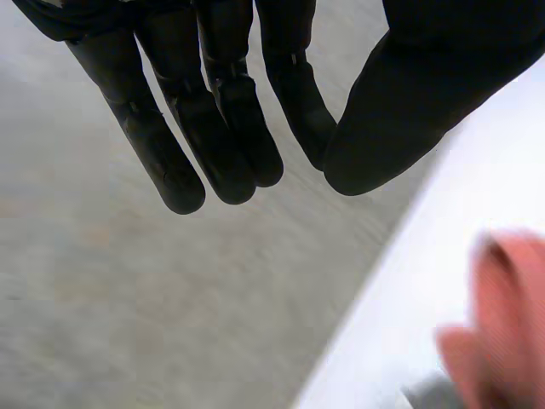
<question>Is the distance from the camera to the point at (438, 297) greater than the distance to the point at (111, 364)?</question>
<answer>Nope</answer>
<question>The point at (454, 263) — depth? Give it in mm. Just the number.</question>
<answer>453</answer>
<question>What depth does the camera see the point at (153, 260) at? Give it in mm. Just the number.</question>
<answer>554</answer>
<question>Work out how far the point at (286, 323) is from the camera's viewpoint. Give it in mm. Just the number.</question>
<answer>592</answer>
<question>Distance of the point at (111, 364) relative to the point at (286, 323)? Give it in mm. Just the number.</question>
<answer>289</answer>
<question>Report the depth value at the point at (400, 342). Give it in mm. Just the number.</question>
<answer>443</answer>
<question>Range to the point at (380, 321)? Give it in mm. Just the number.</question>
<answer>514</answer>
